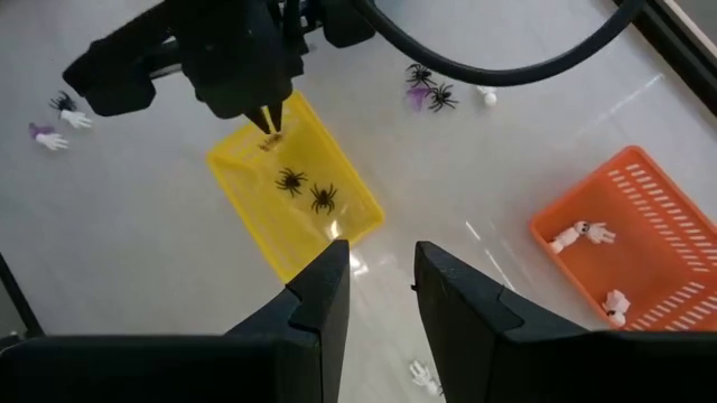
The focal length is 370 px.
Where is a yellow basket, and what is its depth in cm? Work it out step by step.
Position in the image: (295, 227)
Opposite edges: (244, 222), (343, 154)
Span in the image = √((343 − 244)² + (222 − 154)²) = 120 px
Physical span ≈ 12.2 cm
Distance = focal length × physical span / span in the image = 370 × 12.2 / 120 = 37.6 cm
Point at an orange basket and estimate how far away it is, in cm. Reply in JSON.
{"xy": [658, 262], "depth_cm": 34.0}
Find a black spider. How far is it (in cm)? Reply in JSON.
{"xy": [325, 196], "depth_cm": 38.6}
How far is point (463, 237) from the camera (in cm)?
36.9
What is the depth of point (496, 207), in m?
0.366
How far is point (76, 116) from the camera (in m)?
0.432
